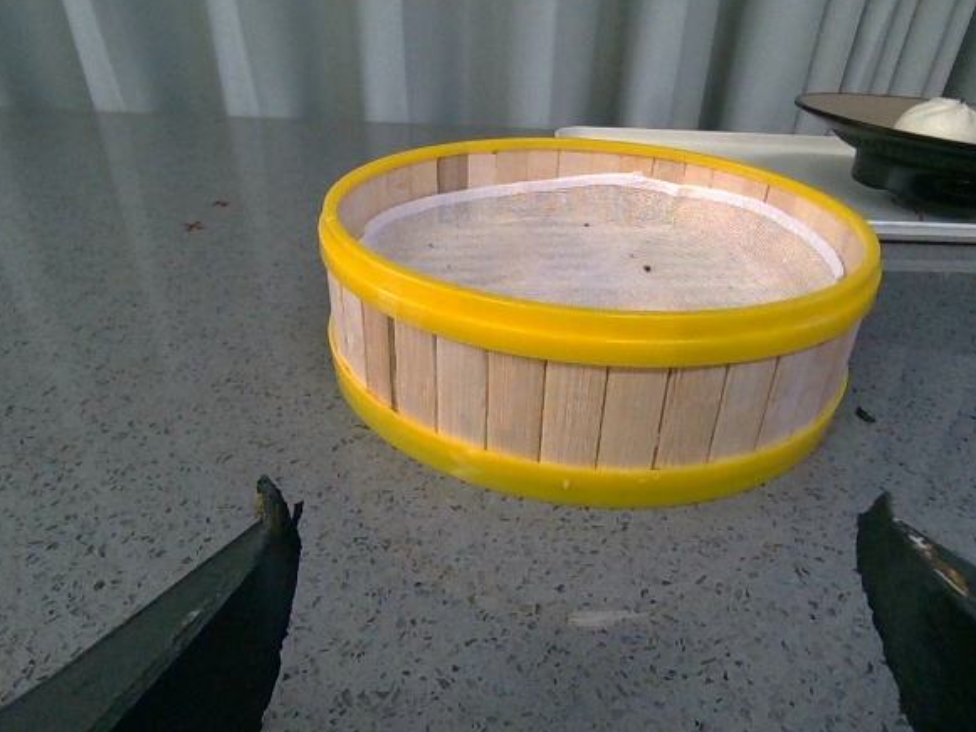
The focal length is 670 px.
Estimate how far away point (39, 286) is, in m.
0.330
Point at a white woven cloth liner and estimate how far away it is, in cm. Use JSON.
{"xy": [615, 240], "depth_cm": 34.1}
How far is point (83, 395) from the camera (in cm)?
25.2
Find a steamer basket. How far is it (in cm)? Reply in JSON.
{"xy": [566, 403], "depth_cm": 19.4}
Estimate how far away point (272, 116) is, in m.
0.709
